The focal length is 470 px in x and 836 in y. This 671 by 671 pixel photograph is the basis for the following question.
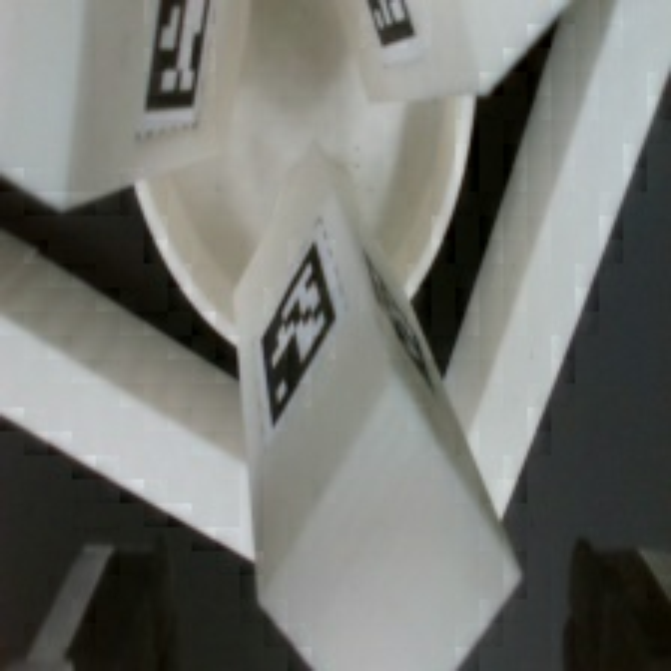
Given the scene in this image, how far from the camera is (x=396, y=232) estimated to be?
0.159 meters

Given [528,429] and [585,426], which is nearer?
[528,429]

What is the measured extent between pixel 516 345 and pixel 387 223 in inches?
1.88

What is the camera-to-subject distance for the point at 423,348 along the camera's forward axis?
120 mm

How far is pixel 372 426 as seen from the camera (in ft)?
0.266

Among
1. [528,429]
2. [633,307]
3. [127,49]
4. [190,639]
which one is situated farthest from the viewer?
[190,639]

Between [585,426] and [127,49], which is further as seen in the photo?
[585,426]

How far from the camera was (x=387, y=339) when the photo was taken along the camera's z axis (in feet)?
0.285

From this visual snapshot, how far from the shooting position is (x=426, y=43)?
88mm

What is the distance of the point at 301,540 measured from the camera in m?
0.085

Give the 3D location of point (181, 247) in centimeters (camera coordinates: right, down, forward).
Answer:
(-4.8, -1.4, 14.4)

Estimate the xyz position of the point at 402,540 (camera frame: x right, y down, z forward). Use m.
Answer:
(0.012, 0.022, 0.088)

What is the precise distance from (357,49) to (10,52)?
3.21 inches

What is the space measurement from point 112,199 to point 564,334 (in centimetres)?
15.6

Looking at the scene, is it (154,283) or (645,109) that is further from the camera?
(154,283)

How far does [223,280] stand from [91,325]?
0.155ft

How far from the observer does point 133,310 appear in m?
0.179

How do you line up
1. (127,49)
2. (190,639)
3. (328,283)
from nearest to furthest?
1. (127,49)
2. (328,283)
3. (190,639)

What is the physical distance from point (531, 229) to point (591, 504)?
94 millimetres

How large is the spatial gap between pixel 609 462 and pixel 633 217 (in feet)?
0.196

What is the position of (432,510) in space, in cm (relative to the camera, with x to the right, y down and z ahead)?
(1.7, 1.9, 8.7)

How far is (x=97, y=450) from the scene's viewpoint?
0.511 ft

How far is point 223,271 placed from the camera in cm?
15.9
